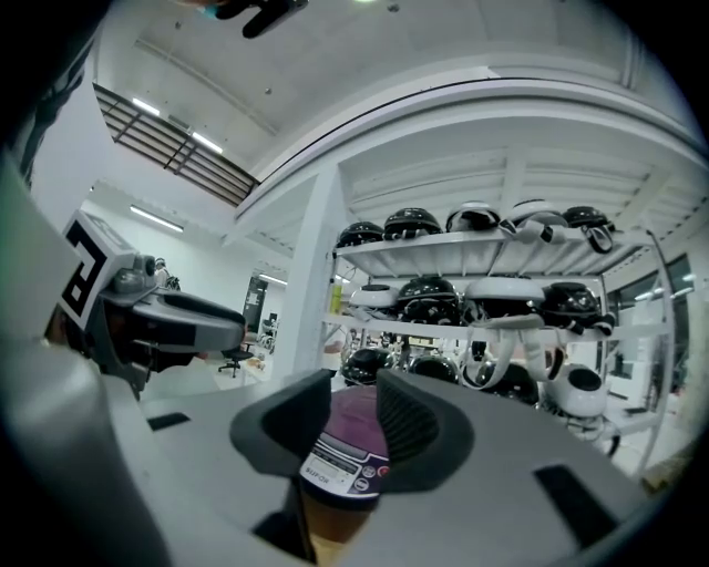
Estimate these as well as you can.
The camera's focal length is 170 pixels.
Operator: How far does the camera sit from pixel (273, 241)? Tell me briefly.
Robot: From the lens, pixel (273, 241) is about 10.5 ft away.
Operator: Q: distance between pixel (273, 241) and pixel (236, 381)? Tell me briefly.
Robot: A string stretched from pixel (273, 241) to pixel (236, 381) would measure 9.0 ft.
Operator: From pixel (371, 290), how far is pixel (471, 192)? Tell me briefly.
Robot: The actual distance between pixel (371, 290) and pixel (471, 192) is close to 5.3 ft.
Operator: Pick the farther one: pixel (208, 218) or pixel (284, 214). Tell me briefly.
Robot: Of pixel (208, 218) and pixel (284, 214), the one with the larger depth is pixel (208, 218).
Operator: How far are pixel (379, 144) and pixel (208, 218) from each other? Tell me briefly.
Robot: The 3D distance between pixel (379, 144) and pixel (208, 218) comes to 10.6 ft.
